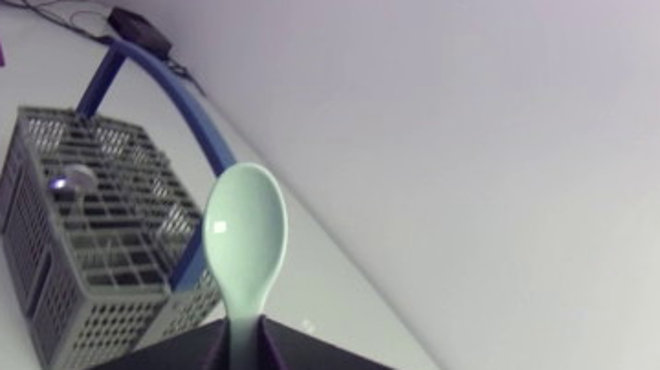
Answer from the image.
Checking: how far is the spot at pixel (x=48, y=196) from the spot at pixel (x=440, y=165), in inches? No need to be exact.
26 in
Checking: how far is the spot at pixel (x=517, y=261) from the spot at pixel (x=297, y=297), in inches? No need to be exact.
15 in
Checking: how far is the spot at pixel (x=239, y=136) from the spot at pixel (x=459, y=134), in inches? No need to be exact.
20 in
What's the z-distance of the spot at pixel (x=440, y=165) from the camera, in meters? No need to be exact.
0.76 m
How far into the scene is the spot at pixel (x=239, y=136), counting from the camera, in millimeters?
976 mm
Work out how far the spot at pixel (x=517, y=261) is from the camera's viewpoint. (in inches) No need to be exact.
27 in
